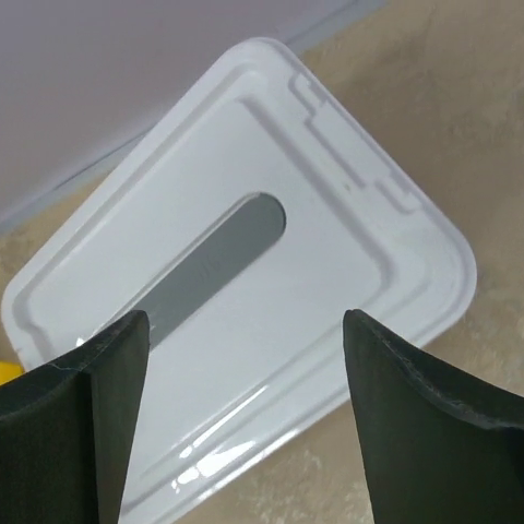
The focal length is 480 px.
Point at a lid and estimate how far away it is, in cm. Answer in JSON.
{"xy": [259, 226], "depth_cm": 27.6}
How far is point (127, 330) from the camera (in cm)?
12.2
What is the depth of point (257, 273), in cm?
27.4
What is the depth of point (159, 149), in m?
0.31
